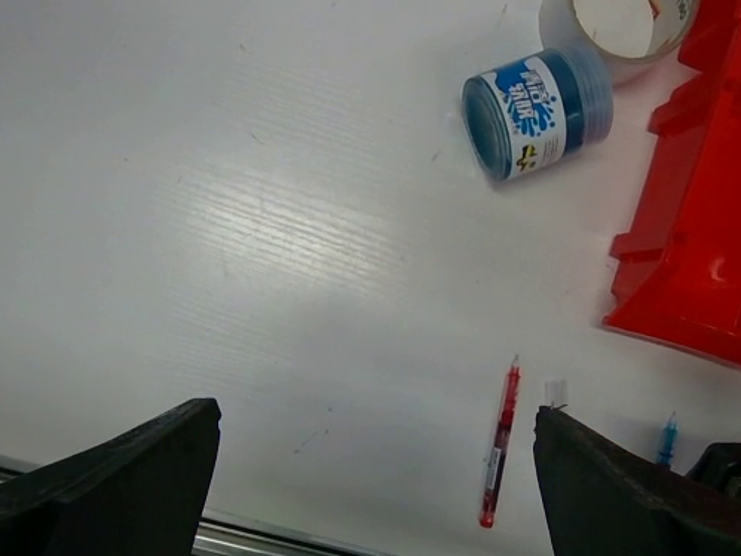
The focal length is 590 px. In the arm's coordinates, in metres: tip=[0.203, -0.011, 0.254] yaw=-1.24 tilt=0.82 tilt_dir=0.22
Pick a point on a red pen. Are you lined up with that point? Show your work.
Red pen: pixel (507, 412)
Where the gripper would land, going straight down: (343, 349)
Gap right in the image ≈ 0.113 m
Gap up in the image ≈ -0.043 m
Image right, in the arm's axes = (cos(yaw), sin(yaw)) = (cos(-1.24), sin(-1.24)) = (0.325, -0.946)
Image up, in the arm's axes = (-sin(yaw), cos(yaw)) = (0.946, 0.325)
Move = gap right × image right + gap up × image up = 0.113 × (0.325, -0.946) + (-0.043) × (0.946, 0.325) = (-0.004, -0.121) m
New position = tip + move = (0.203, -0.011) + (-0.004, -0.121) = (0.199, -0.132) m
Distance to move = √((-0.004)² + (-0.121)²) = 0.121 m
Lined up (within 0.02 m)? 0.121 ≥ 0.02, so no
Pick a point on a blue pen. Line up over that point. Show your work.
Blue pen: pixel (668, 440)
Where the gripper would land, going straight down: (343, 349)
Gap right in the image ≈ 0.237 m
Gap up in the image ≈ -0.065 m
Image right, in the arm's axes = (cos(yaw), sin(yaw)) = (cos(-1.24), sin(-1.24)) = (0.325, -0.946)
Image up, in the arm's axes = (-sin(yaw), cos(yaw)) = (0.946, 0.325)
Move = gap right × image right + gap up × image up = 0.237 × (0.325, -0.946) + (-0.065) × (0.946, 0.325) = (0.016, -0.245) m
New position = tip + move = (0.203, -0.011) + (0.016, -0.245) = (0.219, -0.256) m
Distance to move = √(0.016² + (-0.245)²) = 0.246 m
Lined up to begin with (within 0.02 m)? 0.246 ≥ 0.02, so no
